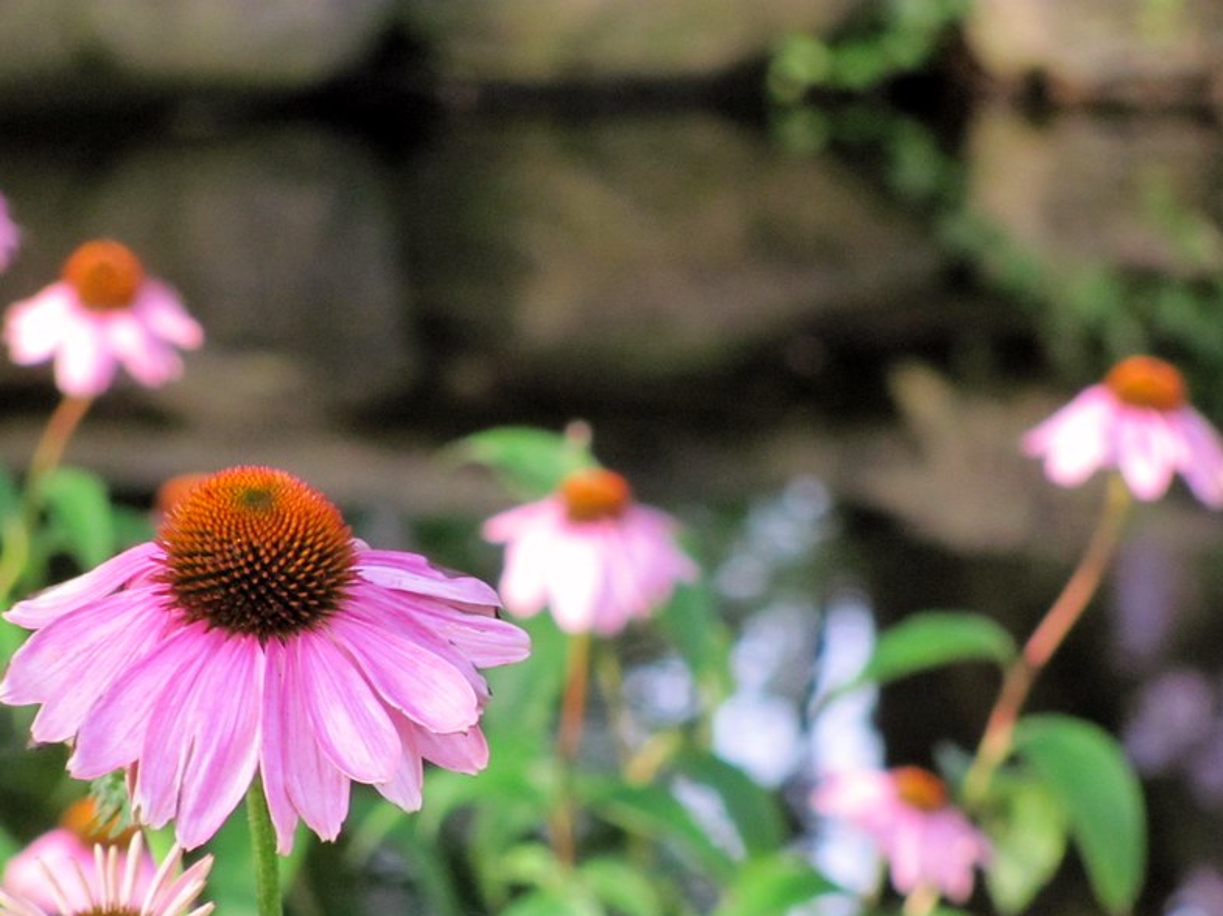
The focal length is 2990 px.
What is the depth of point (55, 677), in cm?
55.8
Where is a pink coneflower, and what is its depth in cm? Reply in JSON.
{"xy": [260, 663], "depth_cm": 56.2}
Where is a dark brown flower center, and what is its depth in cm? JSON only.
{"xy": [257, 552], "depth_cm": 56.1}
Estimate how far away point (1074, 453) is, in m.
0.95
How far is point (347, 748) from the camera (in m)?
0.55
